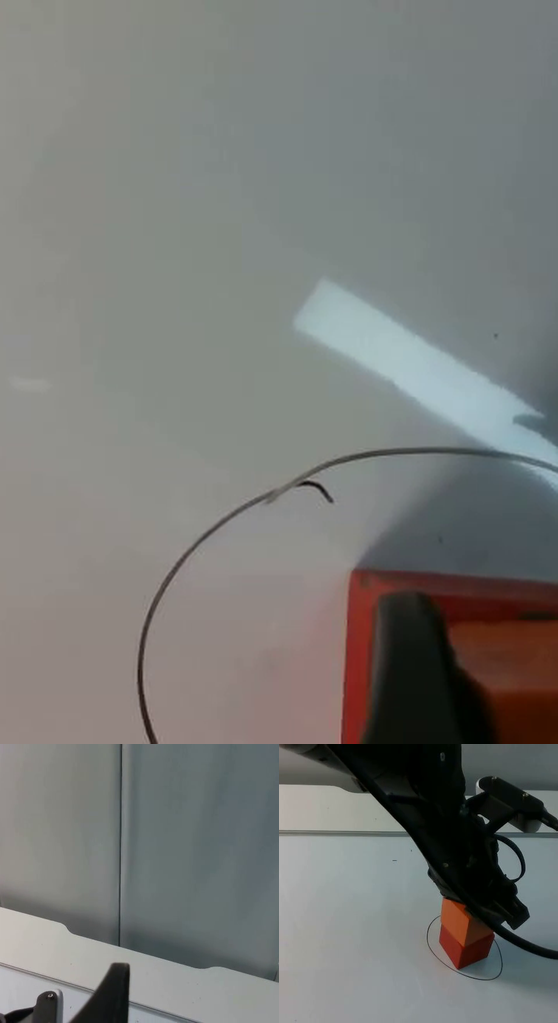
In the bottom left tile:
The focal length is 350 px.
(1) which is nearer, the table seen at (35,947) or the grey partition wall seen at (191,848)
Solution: The grey partition wall.
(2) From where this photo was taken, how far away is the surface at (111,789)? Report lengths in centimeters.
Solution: 75.6 centimeters.
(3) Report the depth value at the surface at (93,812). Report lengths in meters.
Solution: 0.801 meters.
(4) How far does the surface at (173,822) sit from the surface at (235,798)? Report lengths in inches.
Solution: 5.2 inches.
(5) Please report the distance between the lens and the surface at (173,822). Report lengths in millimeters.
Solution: 732 millimeters.
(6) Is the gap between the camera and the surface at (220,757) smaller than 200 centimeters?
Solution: Yes.
